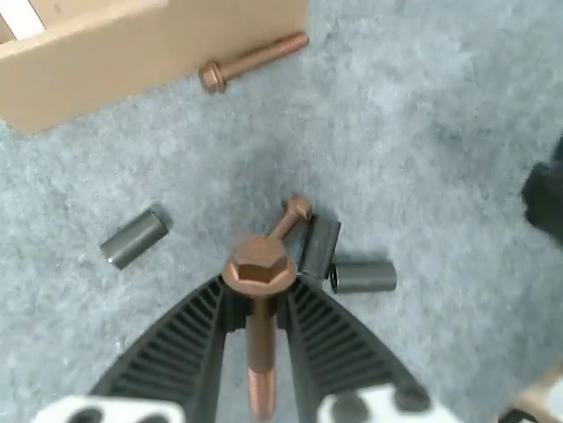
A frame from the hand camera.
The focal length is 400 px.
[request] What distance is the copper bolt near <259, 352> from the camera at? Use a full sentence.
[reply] The estimated depth of the copper bolt near <259, 352> from the camera is 12.5 cm.
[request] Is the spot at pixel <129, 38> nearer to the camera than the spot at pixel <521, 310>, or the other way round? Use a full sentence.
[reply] Comparing how far the spot at pixel <521, 310> and the spot at pixel <129, 38> are from the camera, the nearer is the spot at pixel <129, 38>.
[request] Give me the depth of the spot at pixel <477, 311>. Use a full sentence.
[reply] The distance between the lens and the spot at pixel <477, 311> is 23.8 cm.
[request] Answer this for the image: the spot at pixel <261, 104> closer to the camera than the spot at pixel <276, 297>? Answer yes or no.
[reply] No.
